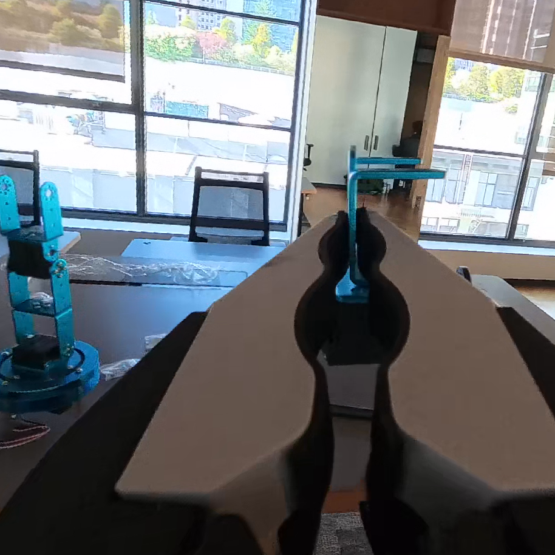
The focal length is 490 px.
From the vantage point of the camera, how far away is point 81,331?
0.891 metres

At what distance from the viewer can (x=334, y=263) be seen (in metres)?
0.117

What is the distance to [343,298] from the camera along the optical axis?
12.5 centimetres

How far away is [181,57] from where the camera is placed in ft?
12.515

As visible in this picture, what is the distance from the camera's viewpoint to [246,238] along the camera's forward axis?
307.5cm

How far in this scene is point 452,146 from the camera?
4107mm

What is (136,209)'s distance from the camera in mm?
4191

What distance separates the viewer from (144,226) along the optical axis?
13.507 ft
